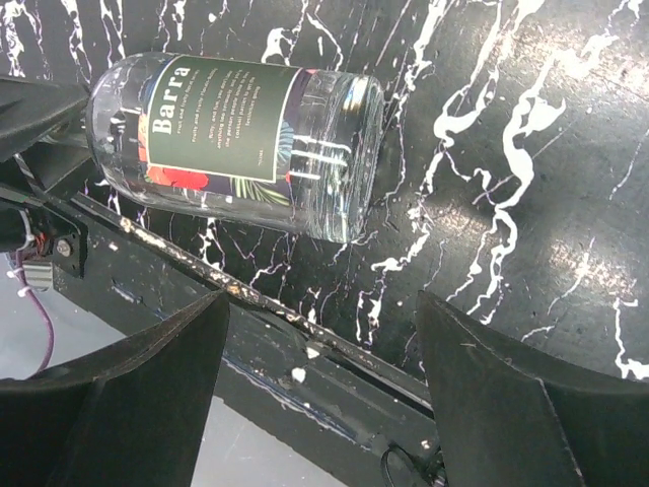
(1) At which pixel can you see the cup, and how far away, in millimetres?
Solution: I can't see the cup here.
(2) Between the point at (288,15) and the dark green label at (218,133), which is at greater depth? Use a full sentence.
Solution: Between the point at (288,15) and the dark green label at (218,133), the one lying at greater depth is the point at (288,15).
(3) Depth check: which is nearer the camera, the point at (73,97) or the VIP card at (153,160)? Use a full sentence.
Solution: I don't see any VIP card in this image.
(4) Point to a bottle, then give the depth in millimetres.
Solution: (330,167), 196 millimetres
